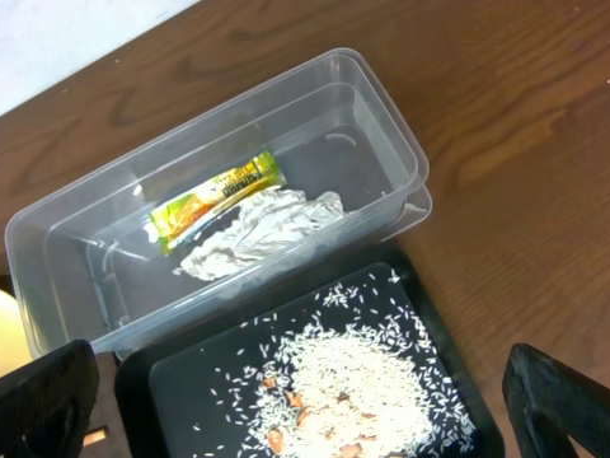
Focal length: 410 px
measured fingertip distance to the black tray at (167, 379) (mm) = 322
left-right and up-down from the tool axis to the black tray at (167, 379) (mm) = left: 118 and down: 212
